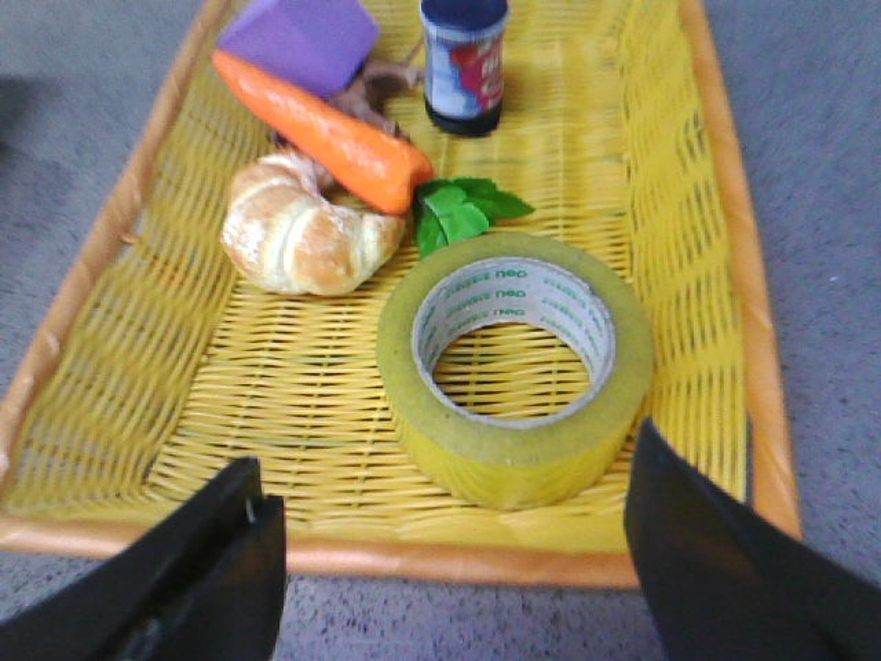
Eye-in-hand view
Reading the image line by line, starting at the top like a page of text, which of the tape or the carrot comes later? The tape.
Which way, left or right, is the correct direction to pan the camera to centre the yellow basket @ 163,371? Left.
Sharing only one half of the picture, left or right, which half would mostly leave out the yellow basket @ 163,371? Right.
